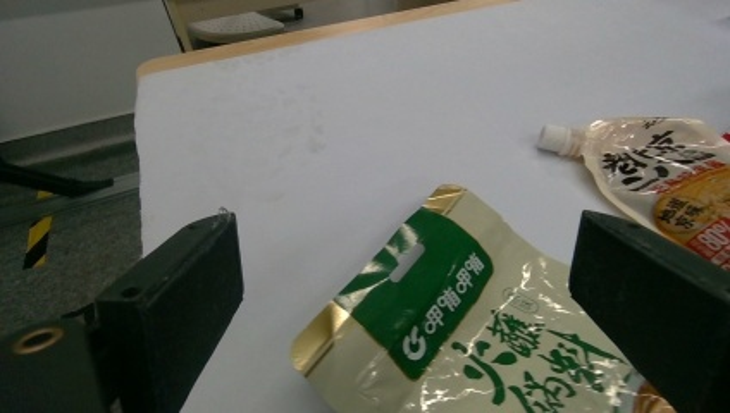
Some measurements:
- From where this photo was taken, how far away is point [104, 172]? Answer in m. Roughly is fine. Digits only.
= 1.23
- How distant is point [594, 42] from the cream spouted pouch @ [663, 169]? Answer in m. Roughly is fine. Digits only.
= 0.23
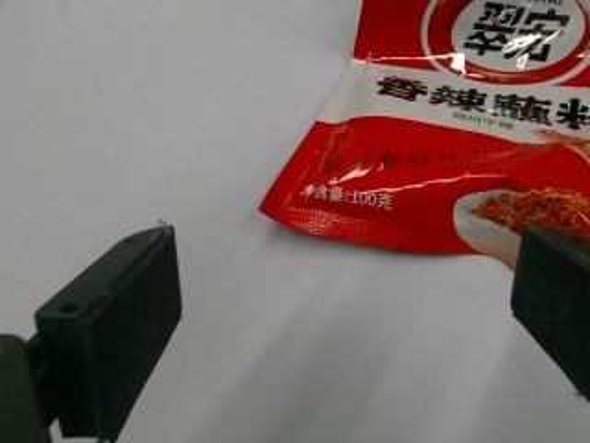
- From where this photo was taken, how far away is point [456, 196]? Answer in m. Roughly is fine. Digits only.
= 0.15
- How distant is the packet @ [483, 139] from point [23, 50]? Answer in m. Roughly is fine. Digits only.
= 0.30
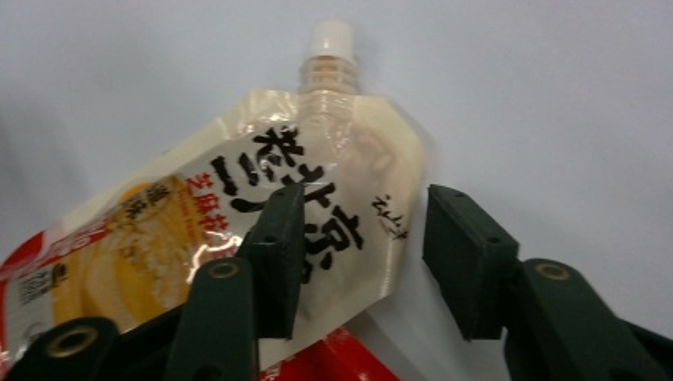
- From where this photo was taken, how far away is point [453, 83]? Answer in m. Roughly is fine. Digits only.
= 0.13
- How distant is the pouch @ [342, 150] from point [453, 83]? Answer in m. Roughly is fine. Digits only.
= 0.05
